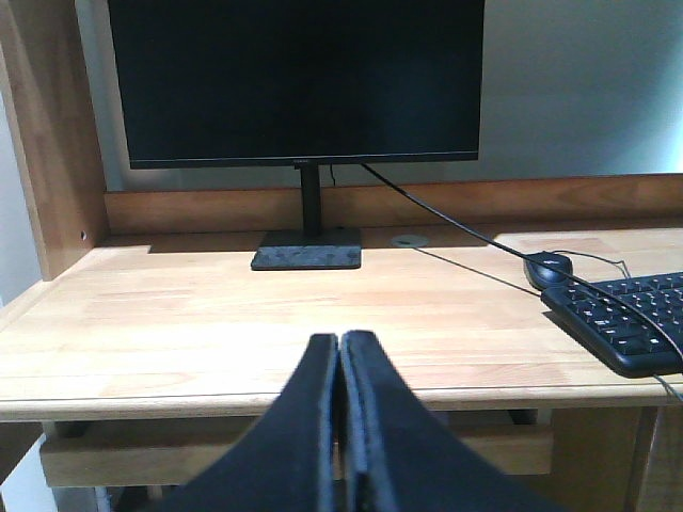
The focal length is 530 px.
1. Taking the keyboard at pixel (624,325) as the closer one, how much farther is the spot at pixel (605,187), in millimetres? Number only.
427
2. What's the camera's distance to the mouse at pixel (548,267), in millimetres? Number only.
692
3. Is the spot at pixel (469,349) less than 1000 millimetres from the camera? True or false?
true
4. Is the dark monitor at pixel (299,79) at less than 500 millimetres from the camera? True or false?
false
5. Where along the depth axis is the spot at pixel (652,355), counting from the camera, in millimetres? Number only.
532
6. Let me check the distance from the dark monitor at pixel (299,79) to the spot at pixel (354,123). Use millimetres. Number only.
105
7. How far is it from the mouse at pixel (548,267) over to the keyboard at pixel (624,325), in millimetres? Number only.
136
